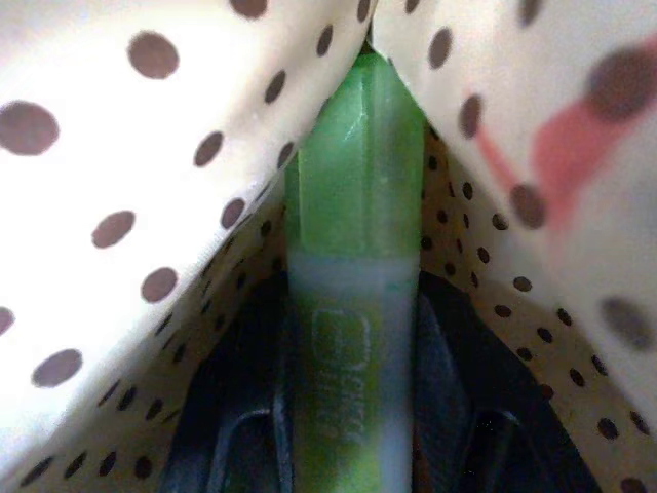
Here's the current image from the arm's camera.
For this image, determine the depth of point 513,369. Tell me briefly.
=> The depth of point 513,369 is 6.5 cm.
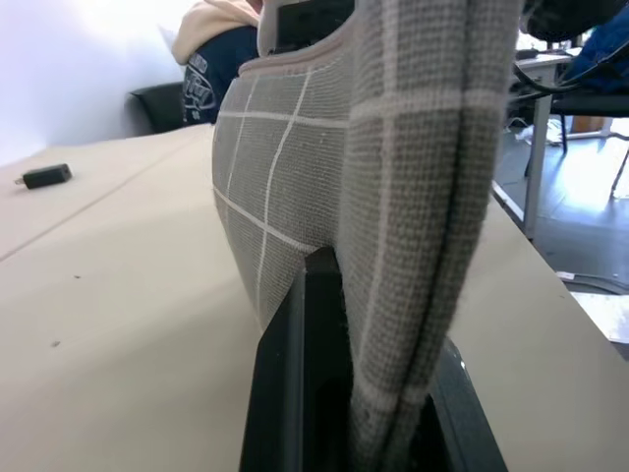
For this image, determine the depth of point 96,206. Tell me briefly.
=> The depth of point 96,206 is 39.8 cm.
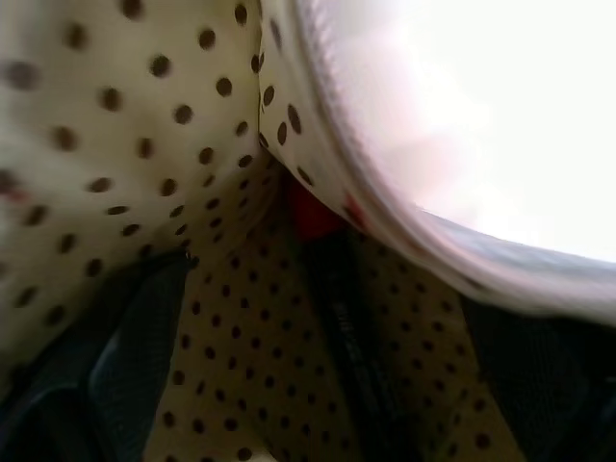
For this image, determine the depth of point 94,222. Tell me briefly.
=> The depth of point 94,222 is 6.4 cm.
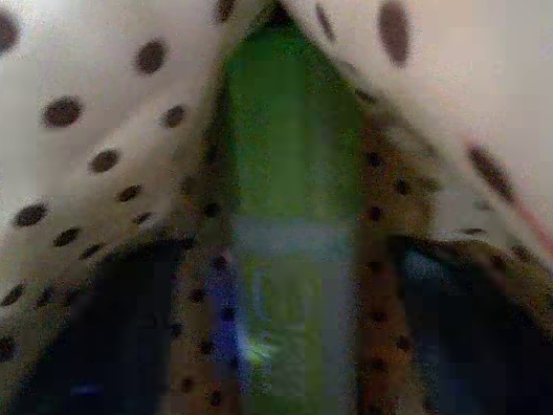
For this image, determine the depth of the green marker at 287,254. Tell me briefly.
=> The depth of the green marker at 287,254 is 8.7 cm.
